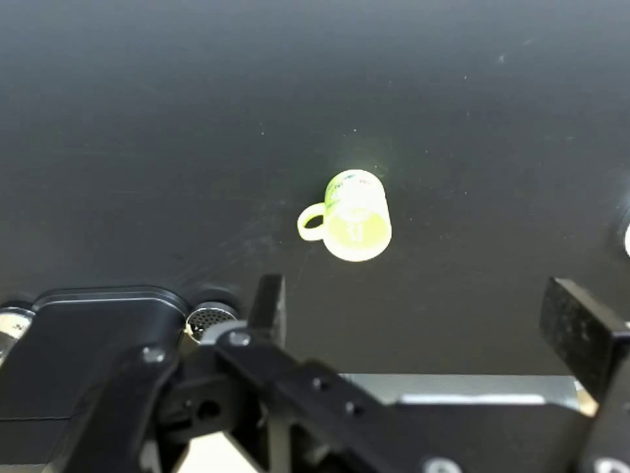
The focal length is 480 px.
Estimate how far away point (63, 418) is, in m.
0.625
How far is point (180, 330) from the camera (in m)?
0.797
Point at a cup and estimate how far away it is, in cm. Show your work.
Pixel: (354, 228)
Endpoints: (327, 248), (382, 187)
Size in the image = √((382 − 327)² + (248 − 187)²) = 82 px
True size ≈ 11.3 cm
Depth = focal length × true size / size in the image = 480 × 11.3 / 82 = 66.1 cm
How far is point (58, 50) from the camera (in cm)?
57.7
